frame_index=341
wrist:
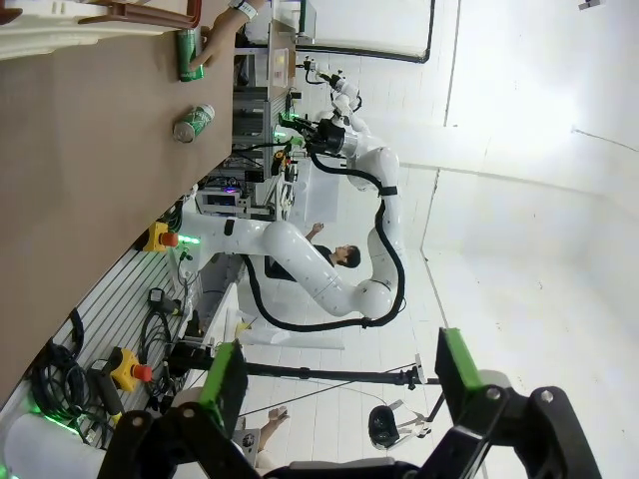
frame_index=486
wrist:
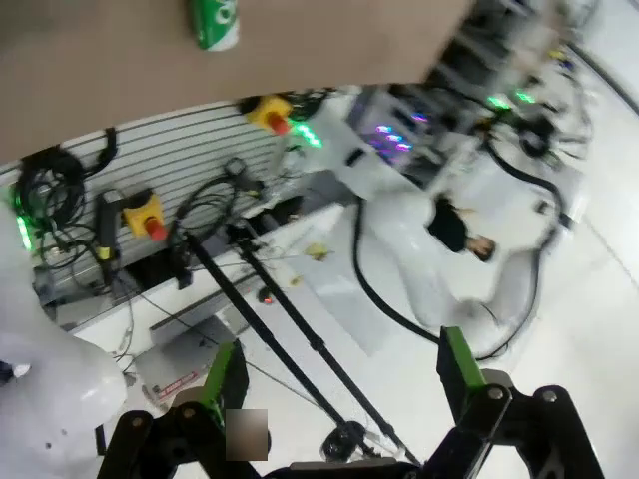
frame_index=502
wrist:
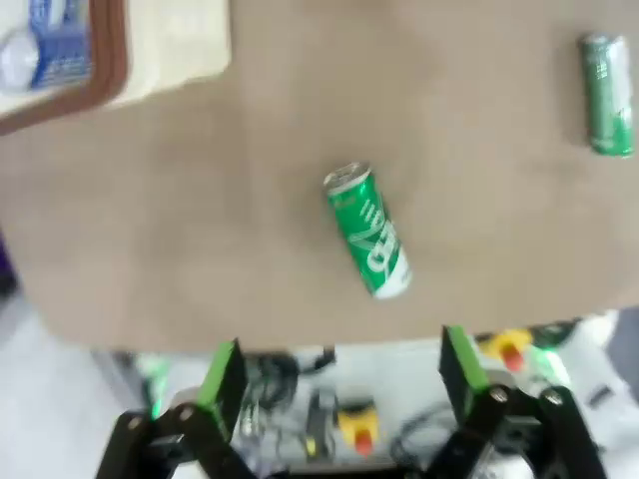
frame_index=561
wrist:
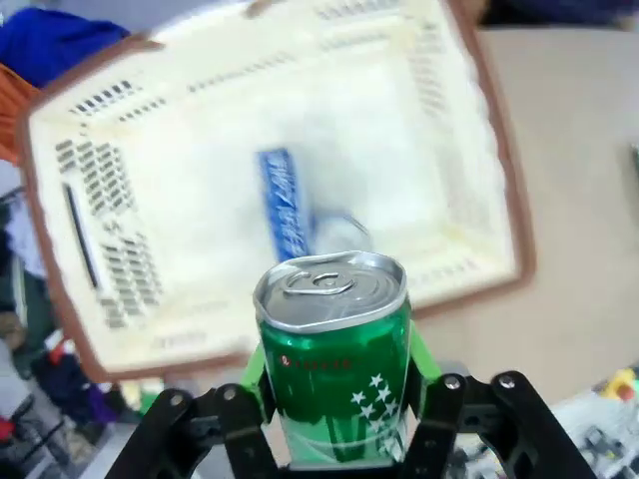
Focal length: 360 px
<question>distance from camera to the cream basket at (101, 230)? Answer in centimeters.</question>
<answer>about 33.0 centimetres</answer>
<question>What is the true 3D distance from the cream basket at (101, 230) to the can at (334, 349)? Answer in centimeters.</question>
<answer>about 33.2 centimetres</answer>
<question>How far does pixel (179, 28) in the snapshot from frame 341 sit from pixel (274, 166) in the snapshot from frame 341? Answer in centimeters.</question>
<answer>about 261.4 centimetres</answer>
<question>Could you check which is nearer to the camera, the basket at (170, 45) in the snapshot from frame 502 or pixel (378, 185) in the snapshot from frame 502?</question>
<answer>the basket at (170, 45) in the snapshot from frame 502</answer>
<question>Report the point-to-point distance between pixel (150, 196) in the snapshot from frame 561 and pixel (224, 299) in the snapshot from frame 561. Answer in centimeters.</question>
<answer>about 16.9 centimetres</answer>
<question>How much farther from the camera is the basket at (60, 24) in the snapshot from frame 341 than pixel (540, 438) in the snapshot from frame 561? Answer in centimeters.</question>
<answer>7.2 centimetres</answer>
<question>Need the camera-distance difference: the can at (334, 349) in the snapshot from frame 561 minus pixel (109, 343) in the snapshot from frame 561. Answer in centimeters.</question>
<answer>about -19.5 centimetres</answer>
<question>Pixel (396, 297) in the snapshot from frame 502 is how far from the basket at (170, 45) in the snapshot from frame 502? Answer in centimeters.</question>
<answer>about 35.8 centimetres</answer>
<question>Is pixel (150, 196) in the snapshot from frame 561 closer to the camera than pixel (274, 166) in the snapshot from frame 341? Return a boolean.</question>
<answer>true</answer>
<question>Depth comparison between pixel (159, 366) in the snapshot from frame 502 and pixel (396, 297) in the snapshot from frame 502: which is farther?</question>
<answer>pixel (159, 366) in the snapshot from frame 502</answer>
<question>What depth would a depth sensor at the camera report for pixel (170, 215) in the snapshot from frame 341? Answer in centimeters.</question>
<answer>about 101.1 centimetres</answer>
